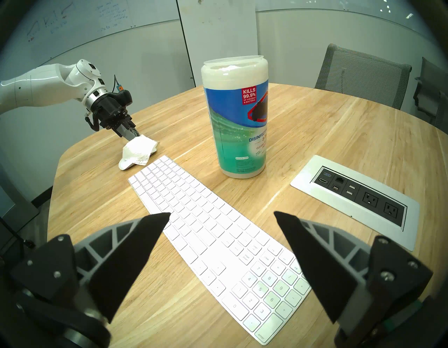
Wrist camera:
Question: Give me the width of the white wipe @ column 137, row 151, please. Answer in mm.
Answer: approx. 77 millimeters

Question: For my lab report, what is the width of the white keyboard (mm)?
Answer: approx. 113 millimeters

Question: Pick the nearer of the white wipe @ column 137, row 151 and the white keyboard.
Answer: the white keyboard

